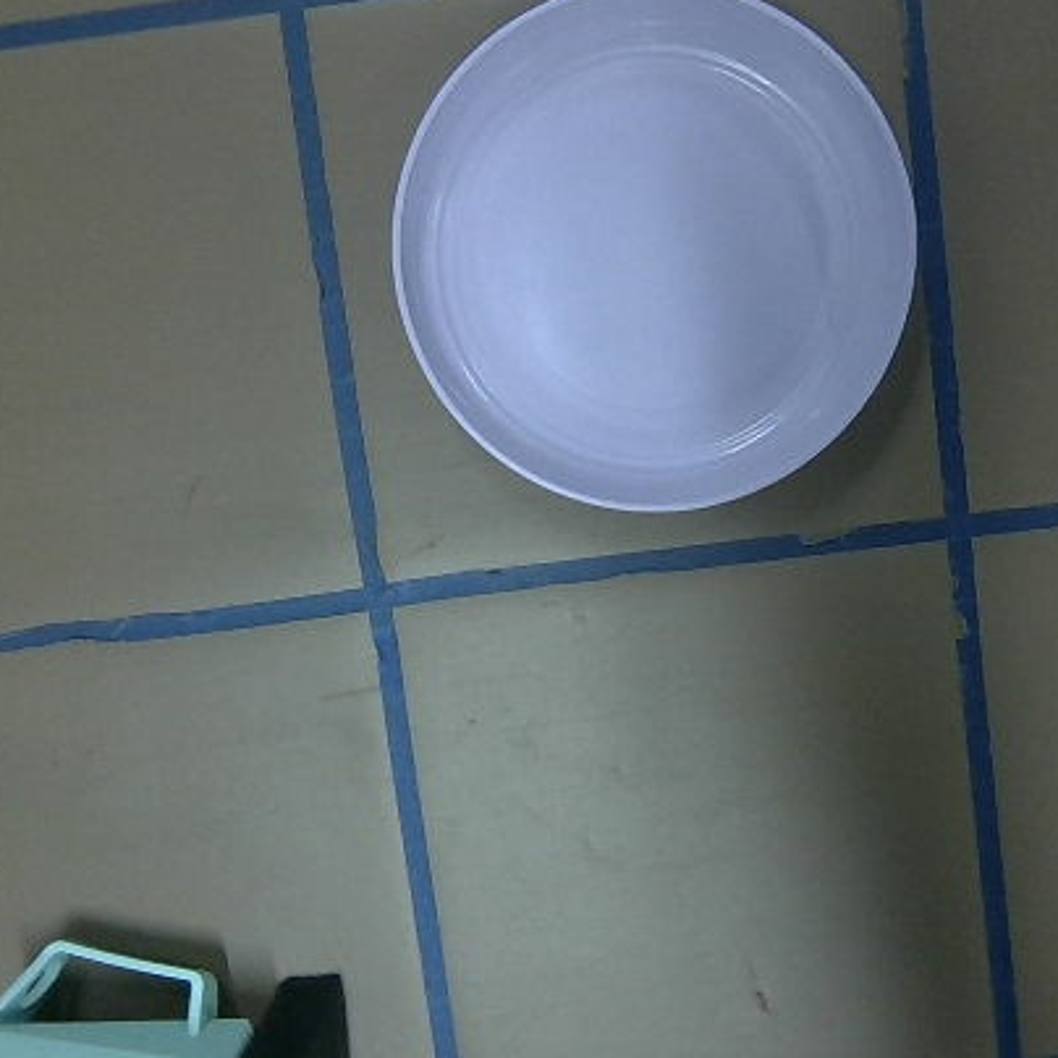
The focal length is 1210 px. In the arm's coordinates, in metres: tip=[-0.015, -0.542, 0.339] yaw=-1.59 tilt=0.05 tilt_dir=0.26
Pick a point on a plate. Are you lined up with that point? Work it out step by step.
Plate: at (658, 239)
Going straight down, the gripper lands at: (665, 641)
Offset right in the image ≈ 0.000 m
Offset up in the image ≈ 0.164 m
Image right, in the arm's axes = (cos(yaw), sin(yaw)) = (cos(-1.59), sin(-1.59)) = (-0.019, -1.000)
Image up, in the arm's axes = (-sin(yaw), cos(yaw)) = (1.000, -0.019)
Move = offset right × image right + offset up × image up = 0.000 × (-0.019, -1.000) + 0.164 × (1.000, -0.019) = (0.164, -0.003) m
Target = tip + move = (-0.015, -0.542) + (0.164, -0.003) = (0.149, -0.545) m
Distance to move = √(0.164² + (-0.003)²) = 0.164 m
Lined up (within 0.02 m)? 0.164 ≥ 0.02, so no
